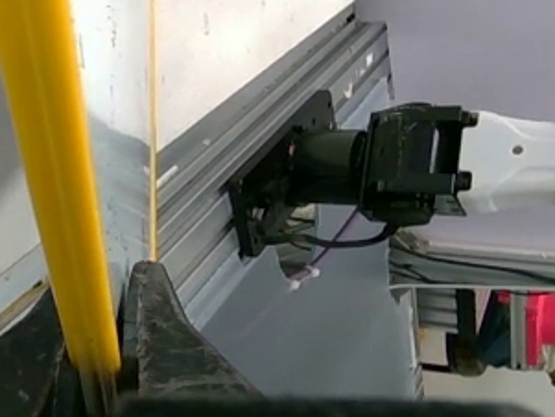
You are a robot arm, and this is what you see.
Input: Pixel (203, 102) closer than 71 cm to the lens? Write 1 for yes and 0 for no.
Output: 1
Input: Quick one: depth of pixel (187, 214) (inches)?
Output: 19.3 in
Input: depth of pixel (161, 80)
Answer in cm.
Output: 45.1 cm
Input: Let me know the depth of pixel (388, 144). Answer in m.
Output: 0.548 m
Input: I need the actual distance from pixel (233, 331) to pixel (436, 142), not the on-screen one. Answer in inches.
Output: 7.9 in
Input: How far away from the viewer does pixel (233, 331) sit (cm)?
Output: 55.8 cm
